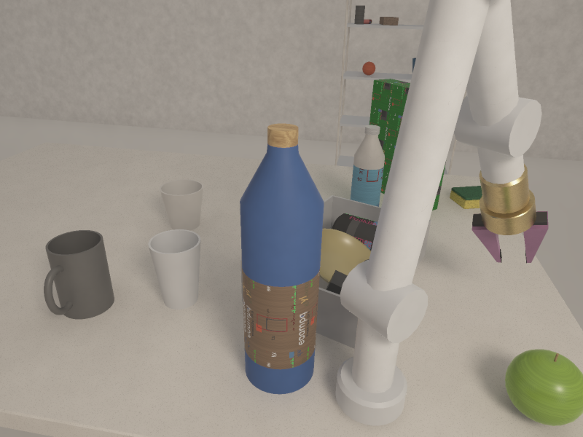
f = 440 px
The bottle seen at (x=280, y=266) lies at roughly 440 mm from the camera.
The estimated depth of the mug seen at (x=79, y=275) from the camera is 603 mm.
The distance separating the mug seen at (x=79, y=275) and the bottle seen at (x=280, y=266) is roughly 328 mm.
